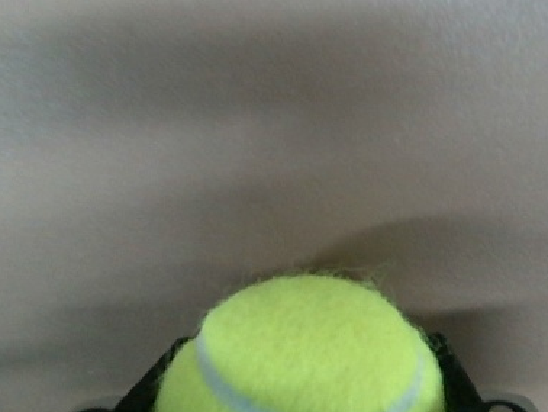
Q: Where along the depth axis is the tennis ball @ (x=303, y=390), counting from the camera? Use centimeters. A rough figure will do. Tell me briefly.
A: Maybe 11 cm.
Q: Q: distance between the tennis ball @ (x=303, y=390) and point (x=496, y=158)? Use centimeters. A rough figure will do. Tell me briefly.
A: I get 7 cm.
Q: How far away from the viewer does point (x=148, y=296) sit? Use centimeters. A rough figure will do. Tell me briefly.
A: It's 16 cm away.
